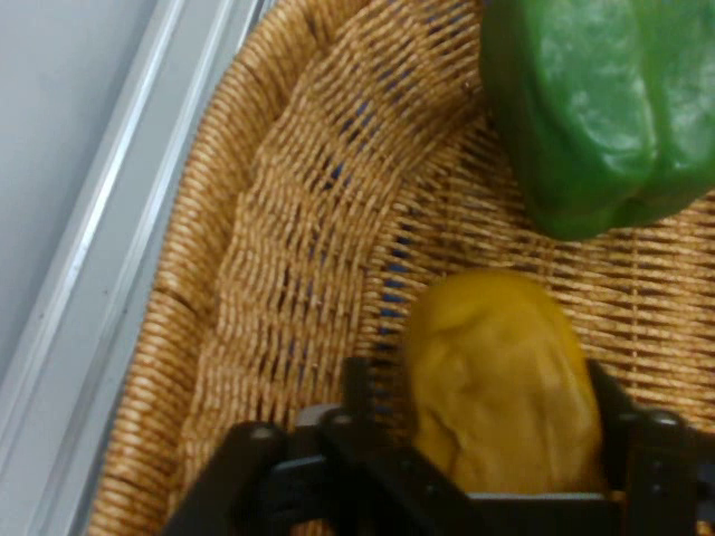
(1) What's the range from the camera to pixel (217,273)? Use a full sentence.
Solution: The z-distance from the camera to pixel (217,273) is 7.4 inches.
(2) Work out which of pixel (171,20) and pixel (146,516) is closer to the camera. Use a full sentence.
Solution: Of pixel (171,20) and pixel (146,516), the lower depth value goes to pixel (146,516).
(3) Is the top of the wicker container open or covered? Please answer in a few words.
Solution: It is open.
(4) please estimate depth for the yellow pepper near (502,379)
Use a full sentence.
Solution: The camera's distance to the yellow pepper near (502,379) comes out to 6.3 inches.
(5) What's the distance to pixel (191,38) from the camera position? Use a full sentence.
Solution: Relative to the camera, pixel (191,38) sits at a depth of 13.0 inches.
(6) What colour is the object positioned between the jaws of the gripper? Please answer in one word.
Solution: Yellow
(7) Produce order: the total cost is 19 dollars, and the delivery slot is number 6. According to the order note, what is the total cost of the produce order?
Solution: The total cost of the produce order is 19 dollars.
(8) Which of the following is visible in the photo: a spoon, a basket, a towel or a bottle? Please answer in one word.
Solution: Basket
